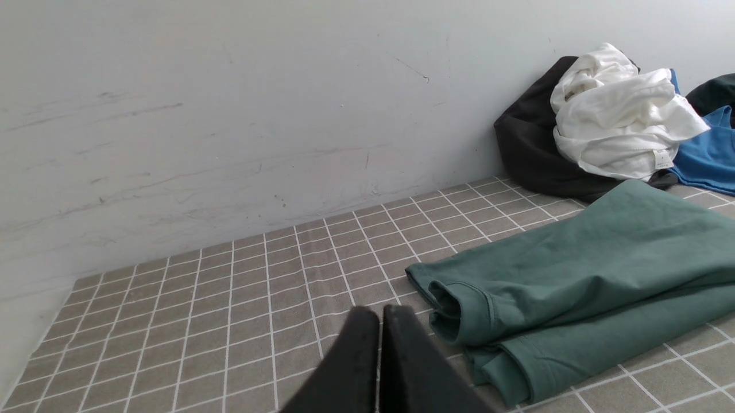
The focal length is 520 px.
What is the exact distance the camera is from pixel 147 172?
0.731 meters

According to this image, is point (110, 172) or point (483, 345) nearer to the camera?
point (483, 345)

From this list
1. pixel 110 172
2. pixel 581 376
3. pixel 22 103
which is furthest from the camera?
pixel 110 172

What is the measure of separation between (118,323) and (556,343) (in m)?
0.515

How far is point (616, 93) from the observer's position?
0.693m

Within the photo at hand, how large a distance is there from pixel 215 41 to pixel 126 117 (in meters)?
0.157

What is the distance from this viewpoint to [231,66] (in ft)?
2.265

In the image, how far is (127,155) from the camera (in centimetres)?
71.3

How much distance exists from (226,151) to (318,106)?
0.146 metres

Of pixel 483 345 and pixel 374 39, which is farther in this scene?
pixel 374 39

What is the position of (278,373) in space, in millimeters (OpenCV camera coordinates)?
(-90, 156, 507)

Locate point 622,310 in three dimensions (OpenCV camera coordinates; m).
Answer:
(0.219, 0.085, 0.453)

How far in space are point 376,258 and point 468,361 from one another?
9.26 inches

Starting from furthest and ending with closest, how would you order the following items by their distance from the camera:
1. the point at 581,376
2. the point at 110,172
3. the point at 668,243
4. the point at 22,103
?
the point at 110,172 > the point at 22,103 > the point at 668,243 > the point at 581,376

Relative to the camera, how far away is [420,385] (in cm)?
8.1

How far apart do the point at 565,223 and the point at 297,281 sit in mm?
330

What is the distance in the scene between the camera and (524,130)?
76.1cm

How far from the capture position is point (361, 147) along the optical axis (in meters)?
0.786

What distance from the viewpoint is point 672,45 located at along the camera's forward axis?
82.6 cm

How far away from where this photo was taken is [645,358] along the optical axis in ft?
1.437

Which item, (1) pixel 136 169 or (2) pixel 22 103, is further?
(1) pixel 136 169

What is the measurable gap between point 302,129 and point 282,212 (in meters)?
0.137

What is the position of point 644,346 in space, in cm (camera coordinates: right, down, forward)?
(22.8, 11.2, 43.4)
